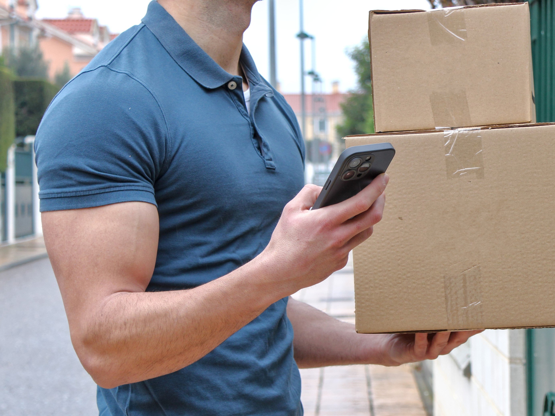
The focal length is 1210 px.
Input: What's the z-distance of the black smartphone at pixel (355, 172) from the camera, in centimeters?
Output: 130.6 centimeters
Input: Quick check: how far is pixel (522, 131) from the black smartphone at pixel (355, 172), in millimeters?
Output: 245 millimeters
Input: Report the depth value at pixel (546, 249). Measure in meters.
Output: 1.453 meters
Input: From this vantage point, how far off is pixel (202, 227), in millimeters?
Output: 1578 millimeters
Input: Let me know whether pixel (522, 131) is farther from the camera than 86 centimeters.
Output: yep
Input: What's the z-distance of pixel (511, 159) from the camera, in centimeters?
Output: 144.4 centimeters
